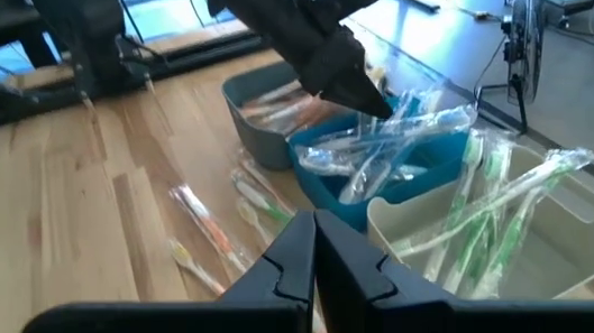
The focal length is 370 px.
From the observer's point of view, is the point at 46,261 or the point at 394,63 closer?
the point at 46,261

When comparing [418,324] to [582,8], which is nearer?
[418,324]

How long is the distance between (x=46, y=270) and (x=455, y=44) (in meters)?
2.711

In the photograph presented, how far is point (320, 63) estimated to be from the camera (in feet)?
0.975

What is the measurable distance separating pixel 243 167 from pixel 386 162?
0.185 m

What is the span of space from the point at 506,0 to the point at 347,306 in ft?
11.958

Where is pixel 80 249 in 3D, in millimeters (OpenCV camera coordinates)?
(-241, 92, 393)

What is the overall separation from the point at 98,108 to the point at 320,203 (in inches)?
17.13

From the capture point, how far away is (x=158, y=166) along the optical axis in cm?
48.8

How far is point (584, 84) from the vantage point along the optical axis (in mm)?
2113

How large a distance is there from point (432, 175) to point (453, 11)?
3.022 meters

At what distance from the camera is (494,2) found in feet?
9.692

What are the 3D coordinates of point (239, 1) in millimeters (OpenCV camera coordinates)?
(-53, -152, 329)

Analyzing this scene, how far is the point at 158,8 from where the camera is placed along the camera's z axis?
3.207m

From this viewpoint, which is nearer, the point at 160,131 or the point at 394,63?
the point at 160,131

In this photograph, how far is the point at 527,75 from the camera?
1.659 m

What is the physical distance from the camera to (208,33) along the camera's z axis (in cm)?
78.8

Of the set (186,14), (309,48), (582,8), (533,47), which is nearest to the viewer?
(309,48)

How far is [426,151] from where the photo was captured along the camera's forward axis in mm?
481

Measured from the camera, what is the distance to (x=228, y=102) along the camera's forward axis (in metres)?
0.467

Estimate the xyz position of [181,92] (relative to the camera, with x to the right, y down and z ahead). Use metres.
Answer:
(-0.203, -0.130, 0.624)

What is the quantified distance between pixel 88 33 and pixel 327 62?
440 millimetres

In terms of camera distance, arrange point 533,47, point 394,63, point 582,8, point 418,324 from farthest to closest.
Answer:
point 582,8 → point 394,63 → point 533,47 → point 418,324
